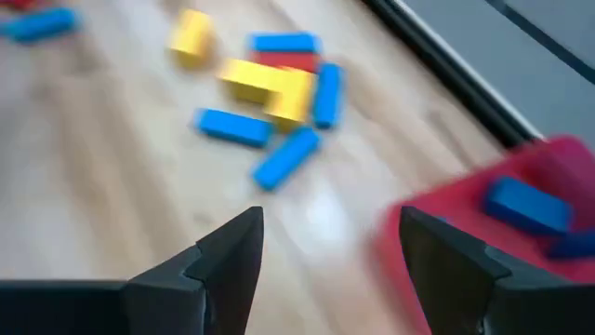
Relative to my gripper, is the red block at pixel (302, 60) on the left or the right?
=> Left
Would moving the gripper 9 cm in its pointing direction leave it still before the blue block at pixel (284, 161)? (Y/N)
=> Y
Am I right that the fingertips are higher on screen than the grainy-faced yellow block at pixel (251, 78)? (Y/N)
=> N
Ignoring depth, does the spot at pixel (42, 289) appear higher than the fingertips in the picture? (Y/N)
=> N
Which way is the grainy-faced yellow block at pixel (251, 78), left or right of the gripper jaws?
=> Left
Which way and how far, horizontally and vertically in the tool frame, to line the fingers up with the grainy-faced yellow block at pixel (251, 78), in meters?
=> Left 0.063 m; up 0.034 m
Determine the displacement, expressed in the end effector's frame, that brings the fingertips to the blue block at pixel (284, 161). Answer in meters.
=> Left 0.028 m; down 0.040 m; forward 0.181 m
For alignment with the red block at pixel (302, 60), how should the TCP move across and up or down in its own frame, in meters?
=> Left 0.010 m; up 0.051 m
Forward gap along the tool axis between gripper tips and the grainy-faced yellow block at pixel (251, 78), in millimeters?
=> 230 mm
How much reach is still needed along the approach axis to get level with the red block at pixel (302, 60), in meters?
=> 0.265 m
